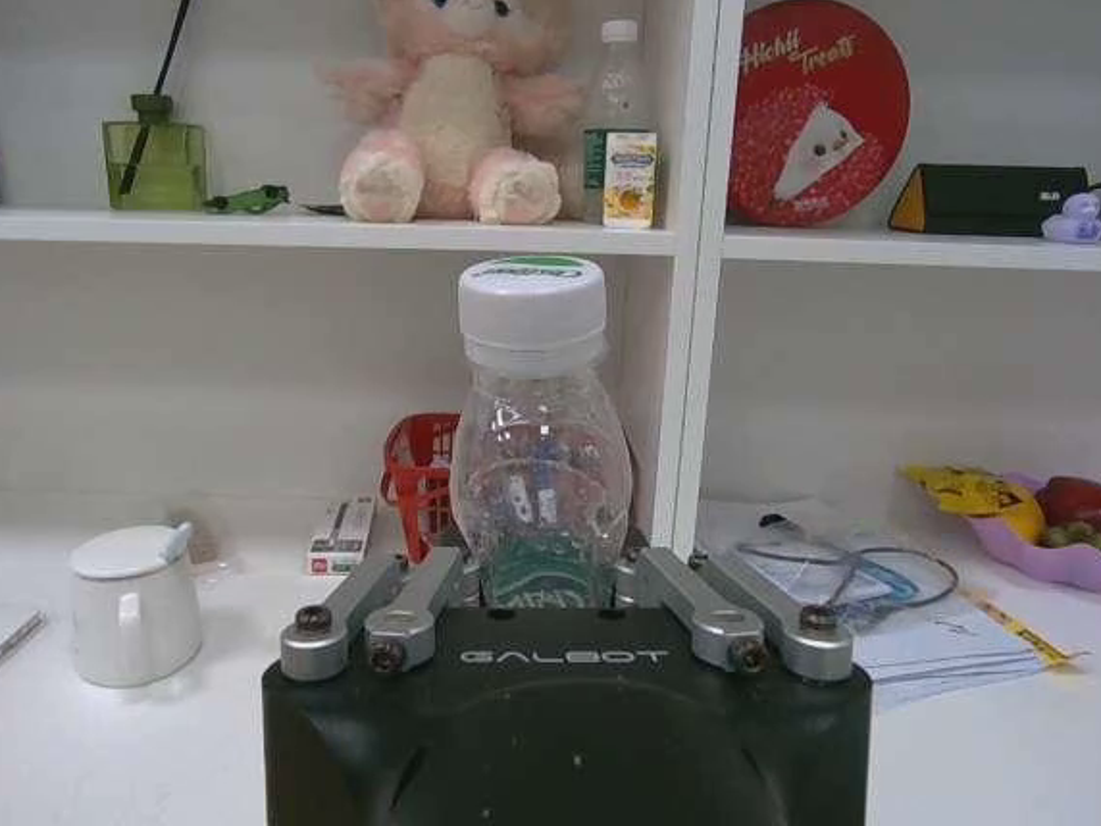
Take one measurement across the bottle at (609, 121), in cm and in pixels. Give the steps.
Real size ≈ 6.2 cm
Edges: (584, 121), (651, 121)
Size in pixels = 651 - 584 = 67 px
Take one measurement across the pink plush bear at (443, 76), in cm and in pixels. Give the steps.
Real size ≈ 21.7 cm
Edges: (332, 75), (564, 79)
Size in pixels = √((564 - 332)² + (79 - 75)²) = 232 px
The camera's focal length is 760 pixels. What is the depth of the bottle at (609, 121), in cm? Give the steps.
Depth = focal length · real size / size in pixels = 760 · 6.2 / 67 = 70.3 cm
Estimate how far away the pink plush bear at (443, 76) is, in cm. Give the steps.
Depth = focal length · real size / size in pixels = 760 · 21.7 / 232 = 71.1 cm
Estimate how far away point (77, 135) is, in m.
0.815
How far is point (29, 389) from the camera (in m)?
0.890
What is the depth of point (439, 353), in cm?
87.3
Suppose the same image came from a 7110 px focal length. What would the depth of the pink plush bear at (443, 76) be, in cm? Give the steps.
Depth = focal length · real size / size in pixels = 7110 · 21.7 / 232 = 665.0 cm
